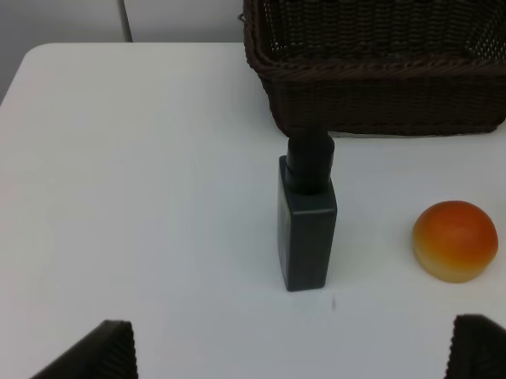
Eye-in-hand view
In which direction and by how much should the end effector translate sideways to align with the pump bottle at <307, 231>? In mm, please. Roughly is fine. Leave out the unit. Positive means right.
+19

Going 500 millimeters along the direction the fingers point: short of the pump bottle at <307, 231> still?
No

